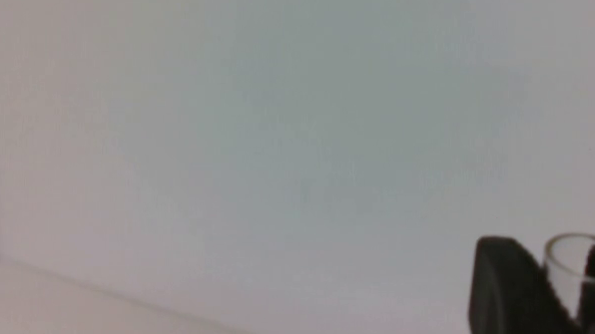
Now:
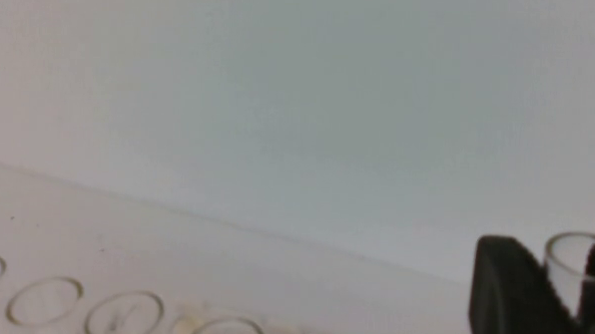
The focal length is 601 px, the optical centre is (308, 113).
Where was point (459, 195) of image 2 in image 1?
hidden
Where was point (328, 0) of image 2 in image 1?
[362, 141]
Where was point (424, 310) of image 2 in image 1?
out of view
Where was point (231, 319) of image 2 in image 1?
out of view
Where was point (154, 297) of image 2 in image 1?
out of view
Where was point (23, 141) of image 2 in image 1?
[87, 259]
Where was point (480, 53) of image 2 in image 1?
[508, 192]
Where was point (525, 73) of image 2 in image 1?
[554, 212]
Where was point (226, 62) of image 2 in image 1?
[269, 193]
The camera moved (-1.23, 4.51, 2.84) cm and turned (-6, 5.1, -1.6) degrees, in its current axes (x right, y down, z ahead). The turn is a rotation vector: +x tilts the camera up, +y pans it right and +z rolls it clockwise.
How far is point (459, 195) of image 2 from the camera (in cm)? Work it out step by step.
Same point in image 1: hidden, so can't triangulate
Depth ~ 37.6 cm
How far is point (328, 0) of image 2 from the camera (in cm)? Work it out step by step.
Same point in image 1: (362, 141)
Lens distortion: small
Without the rotation = (362, 141) rotated by (6, -5.1, 1.6) degrees = (308, 79)
Shift in y = 79 - 0 = 79 px
Pixels from centre = 79 - 113 = -34 px
Depth = (focal length * move down - pixels from centre * move ahead) / shift = (601 * 4.51 - (-34) * 2.84) / 79 = (2710.51 - (-96.56)) / 79 = 2807.07 / 79 = 35.5 cm
